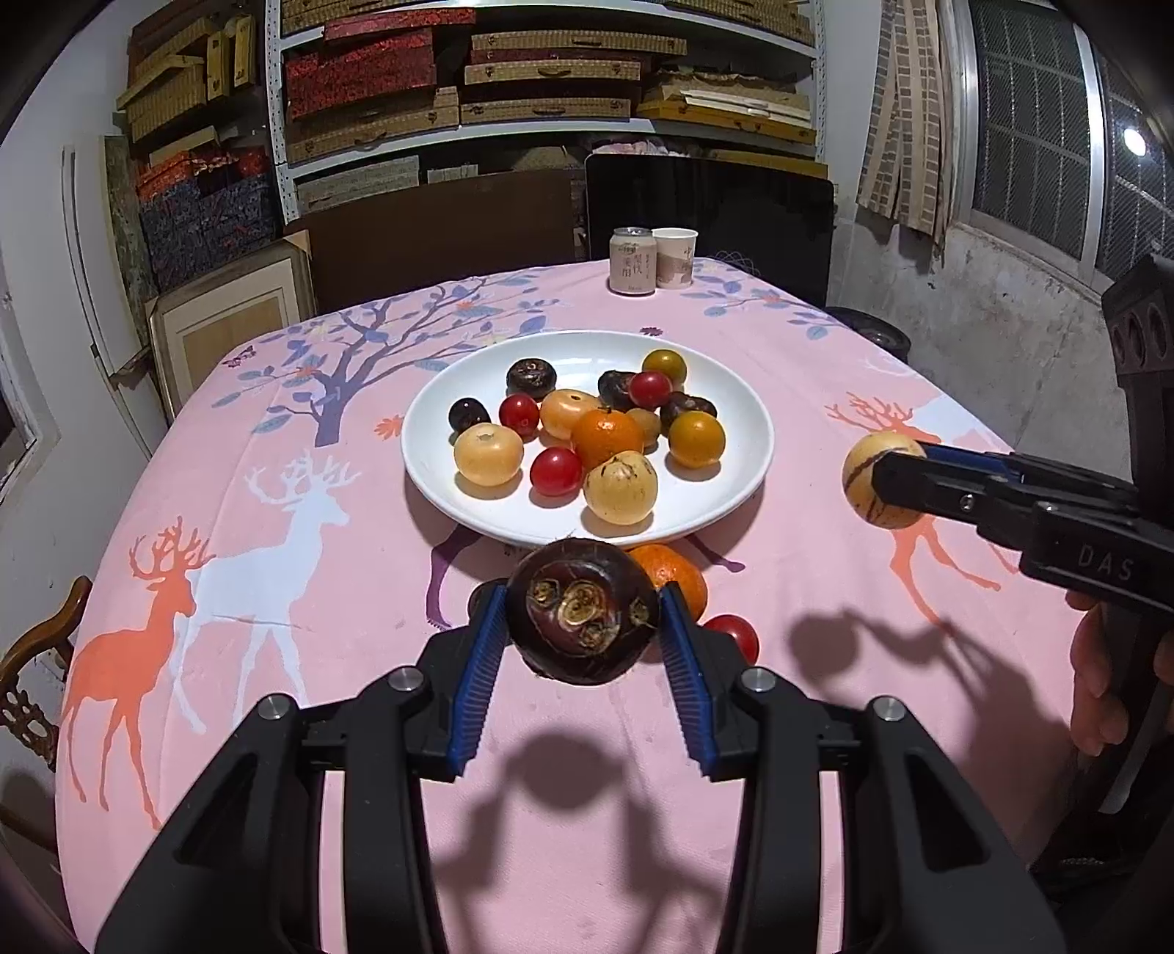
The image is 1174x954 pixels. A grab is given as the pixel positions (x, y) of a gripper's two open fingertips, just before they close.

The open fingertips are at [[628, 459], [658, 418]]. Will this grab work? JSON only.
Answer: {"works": false, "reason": "misses"}

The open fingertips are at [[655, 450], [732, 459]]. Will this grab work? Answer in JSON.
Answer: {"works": true}

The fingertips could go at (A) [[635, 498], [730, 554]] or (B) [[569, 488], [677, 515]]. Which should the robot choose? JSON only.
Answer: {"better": "B", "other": "finger_hits_object"}

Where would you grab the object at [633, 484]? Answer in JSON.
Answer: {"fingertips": [[565, 503], [673, 510]]}

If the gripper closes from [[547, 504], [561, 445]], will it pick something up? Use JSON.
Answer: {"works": false, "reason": "misses"}

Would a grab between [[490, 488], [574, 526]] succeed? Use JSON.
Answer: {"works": false, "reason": "finger_hits_object"}

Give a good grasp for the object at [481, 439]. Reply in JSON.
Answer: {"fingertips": [[437, 468], [550, 474]]}

